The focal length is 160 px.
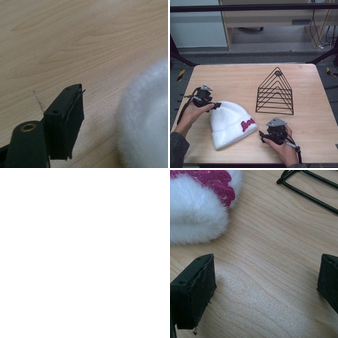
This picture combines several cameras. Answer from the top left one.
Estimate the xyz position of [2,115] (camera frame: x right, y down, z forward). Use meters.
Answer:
(-0.076, 0.030, 0.168)

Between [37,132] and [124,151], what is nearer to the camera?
[37,132]

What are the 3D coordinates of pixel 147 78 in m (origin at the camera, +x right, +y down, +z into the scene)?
(0.066, -0.006, 0.160)

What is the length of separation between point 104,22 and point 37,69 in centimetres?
9.4

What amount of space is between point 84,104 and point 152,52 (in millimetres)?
94

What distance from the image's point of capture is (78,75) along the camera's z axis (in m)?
0.172

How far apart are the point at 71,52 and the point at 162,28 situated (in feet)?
0.362

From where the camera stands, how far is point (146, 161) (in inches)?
5.19

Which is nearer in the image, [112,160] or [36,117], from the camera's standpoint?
[112,160]

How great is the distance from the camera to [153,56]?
16.8 centimetres

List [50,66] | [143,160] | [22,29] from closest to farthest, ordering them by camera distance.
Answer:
[143,160] < [50,66] < [22,29]

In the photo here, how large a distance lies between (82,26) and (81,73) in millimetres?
61

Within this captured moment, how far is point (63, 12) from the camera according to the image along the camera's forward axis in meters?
0.204

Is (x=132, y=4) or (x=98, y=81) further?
(x=132, y=4)

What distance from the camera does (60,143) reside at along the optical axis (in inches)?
2.90

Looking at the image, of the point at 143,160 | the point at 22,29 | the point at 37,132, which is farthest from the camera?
the point at 22,29

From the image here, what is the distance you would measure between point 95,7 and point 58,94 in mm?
117

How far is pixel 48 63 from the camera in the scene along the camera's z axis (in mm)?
182

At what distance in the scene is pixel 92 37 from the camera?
7.33 inches

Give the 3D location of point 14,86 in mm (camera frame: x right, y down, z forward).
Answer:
(-69, 2, 178)

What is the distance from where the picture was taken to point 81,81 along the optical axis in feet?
0.555

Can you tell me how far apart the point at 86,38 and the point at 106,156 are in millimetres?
126

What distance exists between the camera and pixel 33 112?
0.542 ft
